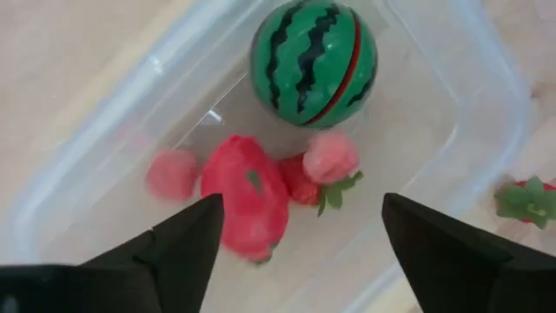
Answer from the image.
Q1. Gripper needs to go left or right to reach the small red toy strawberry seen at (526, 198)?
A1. Easy: right.

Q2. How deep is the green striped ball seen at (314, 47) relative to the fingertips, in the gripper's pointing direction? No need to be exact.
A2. 0.03 meters from the fingertips.

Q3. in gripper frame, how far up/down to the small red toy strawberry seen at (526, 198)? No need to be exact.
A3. For the arm to point straight at the small red toy strawberry seen at (526, 198), its up/down shift in the gripper's own frame is 0.04 meters down.

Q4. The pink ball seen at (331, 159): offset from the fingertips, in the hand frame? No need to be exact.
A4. The pink ball seen at (331, 159) is 0.02 meters right, 0.01 meters up and 0.04 meters forward.

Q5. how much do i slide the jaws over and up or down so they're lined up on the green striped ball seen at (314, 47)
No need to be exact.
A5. Adjust 0.00 meters right and 0.06 meters up.

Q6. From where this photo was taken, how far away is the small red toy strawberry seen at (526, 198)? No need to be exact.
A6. 0.20 meters.

